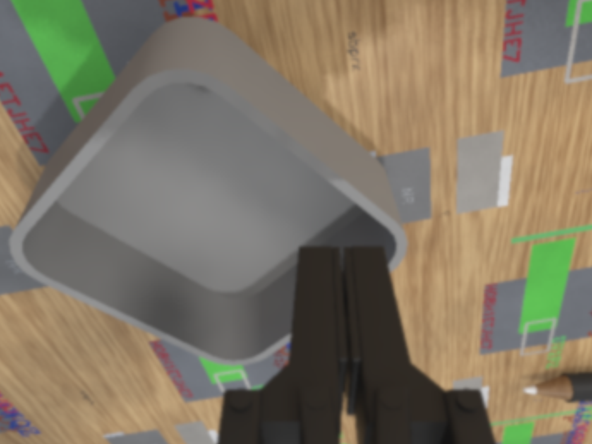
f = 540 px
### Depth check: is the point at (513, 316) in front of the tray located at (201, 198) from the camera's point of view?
No.

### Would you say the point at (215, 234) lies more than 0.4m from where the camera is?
No.

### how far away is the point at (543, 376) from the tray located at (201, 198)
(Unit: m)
0.262m.

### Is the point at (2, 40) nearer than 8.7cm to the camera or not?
No.

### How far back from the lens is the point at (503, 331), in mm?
320mm.

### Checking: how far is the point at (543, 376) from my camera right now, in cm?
35.5cm.

